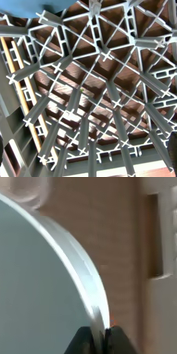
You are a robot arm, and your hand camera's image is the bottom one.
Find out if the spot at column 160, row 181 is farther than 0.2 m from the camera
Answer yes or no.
yes
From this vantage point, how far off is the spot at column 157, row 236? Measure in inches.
20 in
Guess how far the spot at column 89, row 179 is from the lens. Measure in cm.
40 cm
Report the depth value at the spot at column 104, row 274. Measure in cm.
41 cm
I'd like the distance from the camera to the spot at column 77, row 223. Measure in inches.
15 in
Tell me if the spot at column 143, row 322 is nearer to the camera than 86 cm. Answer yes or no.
yes
